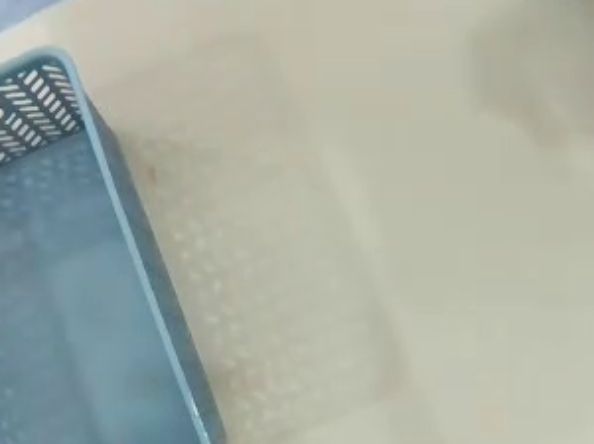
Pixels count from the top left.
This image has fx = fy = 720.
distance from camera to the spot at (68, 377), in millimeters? Approx. 522 mm.
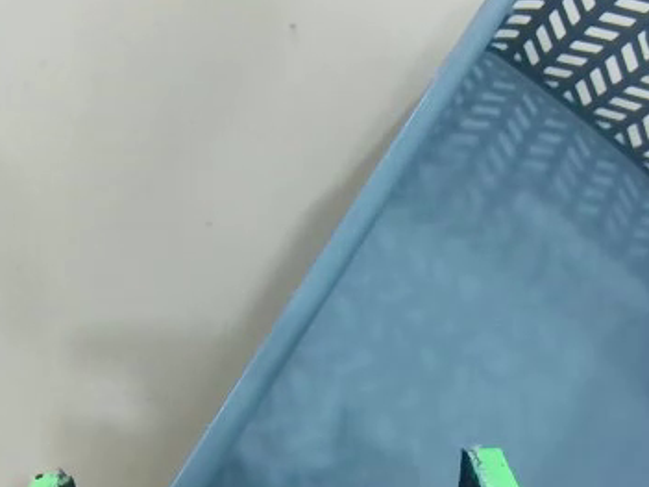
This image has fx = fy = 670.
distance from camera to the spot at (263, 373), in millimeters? Approx. 135 mm.
